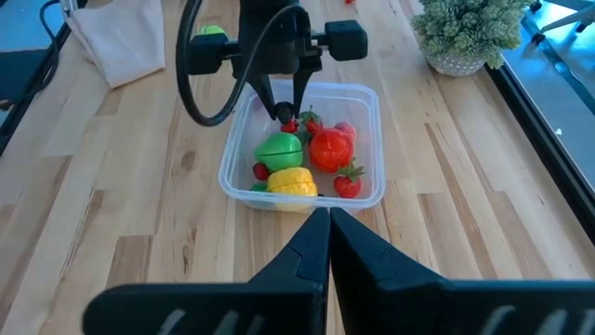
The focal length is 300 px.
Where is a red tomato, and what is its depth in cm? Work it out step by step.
Position in the image: (331, 143)
Endpoints: (330, 128), (330, 172)
Size in the image = 172 − 128 = 44 px
True size ≈ 5.3 cm
Distance from the camera = focal length × true size ÷ size in the image = 300 × 5.3 ÷ 44 = 36.1 cm
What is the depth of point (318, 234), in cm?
8.2
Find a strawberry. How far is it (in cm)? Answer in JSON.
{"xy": [348, 181], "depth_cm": 35.8}
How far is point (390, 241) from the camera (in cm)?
34.0
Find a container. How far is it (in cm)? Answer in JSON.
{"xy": [341, 101], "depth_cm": 39.6}
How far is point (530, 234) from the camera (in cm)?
34.4
